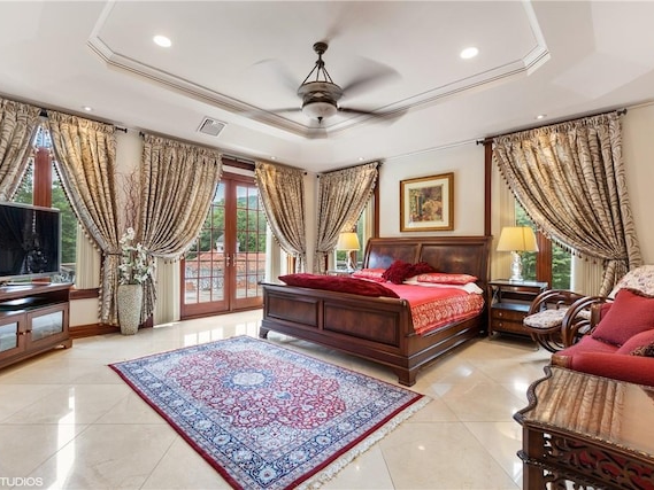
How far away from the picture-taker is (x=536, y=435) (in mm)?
1099

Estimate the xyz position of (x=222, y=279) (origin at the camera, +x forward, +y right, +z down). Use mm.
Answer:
(5545, -1791, 588)

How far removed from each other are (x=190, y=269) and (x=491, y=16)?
4.79m

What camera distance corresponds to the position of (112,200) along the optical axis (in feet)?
13.4

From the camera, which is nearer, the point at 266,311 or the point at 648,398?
the point at 648,398

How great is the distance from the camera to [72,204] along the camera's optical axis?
3818 millimetres

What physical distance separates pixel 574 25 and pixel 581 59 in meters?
0.57

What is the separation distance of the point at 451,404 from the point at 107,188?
4406 mm

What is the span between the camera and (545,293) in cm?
376

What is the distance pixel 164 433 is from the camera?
206 centimetres

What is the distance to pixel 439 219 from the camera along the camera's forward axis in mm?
5214

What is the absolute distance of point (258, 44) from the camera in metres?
2.88

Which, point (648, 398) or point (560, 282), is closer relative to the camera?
point (648, 398)

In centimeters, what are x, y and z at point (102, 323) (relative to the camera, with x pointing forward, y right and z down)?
(415, -290, 101)

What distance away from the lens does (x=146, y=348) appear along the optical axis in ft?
12.1

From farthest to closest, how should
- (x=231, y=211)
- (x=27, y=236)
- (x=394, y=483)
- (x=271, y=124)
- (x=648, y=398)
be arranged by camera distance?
(x=231, y=211)
(x=271, y=124)
(x=27, y=236)
(x=394, y=483)
(x=648, y=398)

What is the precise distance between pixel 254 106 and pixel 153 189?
1.80 meters

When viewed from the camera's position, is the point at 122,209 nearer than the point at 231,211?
Yes

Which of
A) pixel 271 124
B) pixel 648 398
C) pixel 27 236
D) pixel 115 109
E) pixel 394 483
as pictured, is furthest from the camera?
pixel 271 124

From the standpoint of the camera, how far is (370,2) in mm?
2404

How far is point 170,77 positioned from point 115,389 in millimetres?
3077

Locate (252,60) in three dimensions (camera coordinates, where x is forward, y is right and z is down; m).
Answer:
(3.14, -0.72, -1.78)

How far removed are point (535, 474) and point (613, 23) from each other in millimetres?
3091
